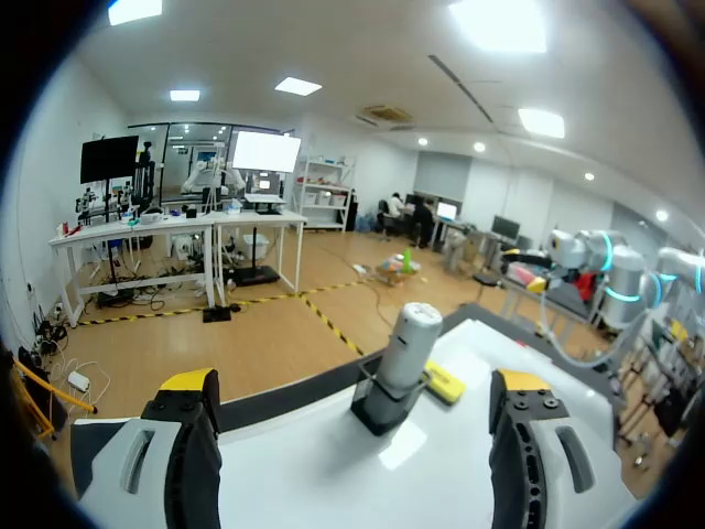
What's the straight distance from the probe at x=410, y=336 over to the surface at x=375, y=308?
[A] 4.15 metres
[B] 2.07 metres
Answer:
[B]
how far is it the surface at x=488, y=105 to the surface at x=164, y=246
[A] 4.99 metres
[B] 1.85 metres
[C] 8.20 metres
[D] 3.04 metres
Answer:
[A]
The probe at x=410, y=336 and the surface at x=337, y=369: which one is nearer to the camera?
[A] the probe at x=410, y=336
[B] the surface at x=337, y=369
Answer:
[A]
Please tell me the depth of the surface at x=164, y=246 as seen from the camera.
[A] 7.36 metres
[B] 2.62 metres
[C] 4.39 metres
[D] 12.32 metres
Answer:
[B]
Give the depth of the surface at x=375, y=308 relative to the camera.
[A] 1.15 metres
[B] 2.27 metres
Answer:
[B]
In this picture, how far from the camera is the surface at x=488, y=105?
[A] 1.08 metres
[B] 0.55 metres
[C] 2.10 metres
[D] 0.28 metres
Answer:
[C]
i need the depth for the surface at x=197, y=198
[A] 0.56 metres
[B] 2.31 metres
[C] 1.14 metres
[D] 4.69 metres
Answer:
[B]
